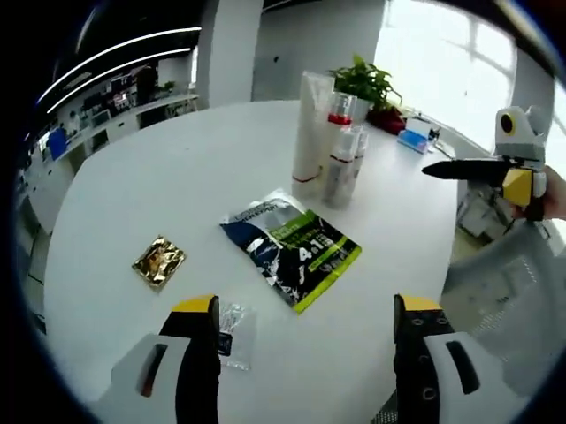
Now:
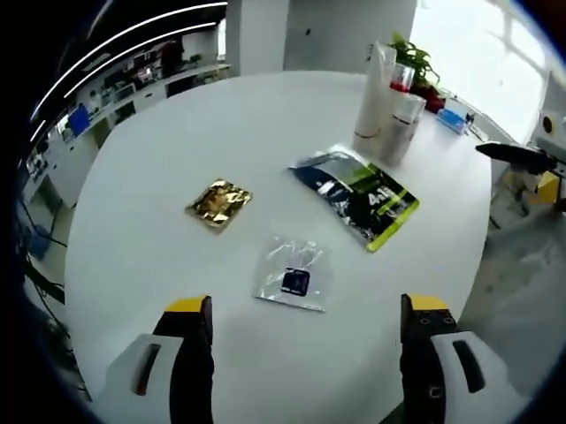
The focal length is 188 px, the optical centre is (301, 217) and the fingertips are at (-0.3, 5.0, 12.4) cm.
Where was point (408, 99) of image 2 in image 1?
[348, 133]
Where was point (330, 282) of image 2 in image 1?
[252, 345]
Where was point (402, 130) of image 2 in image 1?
[342, 169]
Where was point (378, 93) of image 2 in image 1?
[313, 130]
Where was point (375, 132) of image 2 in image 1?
[315, 172]
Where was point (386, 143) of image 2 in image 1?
[328, 184]
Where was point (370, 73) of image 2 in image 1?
[302, 110]
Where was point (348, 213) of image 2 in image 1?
[276, 271]
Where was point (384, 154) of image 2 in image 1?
[326, 195]
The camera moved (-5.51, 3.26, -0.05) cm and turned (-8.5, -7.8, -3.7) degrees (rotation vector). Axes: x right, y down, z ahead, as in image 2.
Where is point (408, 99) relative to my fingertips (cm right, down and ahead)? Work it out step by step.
Same point in image 1: (348, 133)
Lens distortion: too large to triangulate
Estimated depth ≈ 18.8 cm
Right of the camera ≈ 14.7 cm
Down from the camera ≈ -16.3 cm
Offset = (right, down, depth) − fingertips = (14.7, -16.3, 18.8) − (-0.3, 5.0, 12.4) = (15.0, -21.3, 6.4) cm
Would the fingertips close on that exact spot? no
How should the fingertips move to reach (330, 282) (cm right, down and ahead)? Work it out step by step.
Same point in image 1: (252, 345)
Lens distortion: too large to triangulate
Estimated depth ≈ 15.5 cm
Right of the camera ≈ 2.5 cm
Down from the camera ≈ 5.6 cm
Offset = (right, down, depth) − fingertips = (2.5, 5.6, 15.5) − (-0.3, 5.0, 12.4) = (2.8, 0.6, 3.1) cm
Would the fingertips close on that exact spot? no
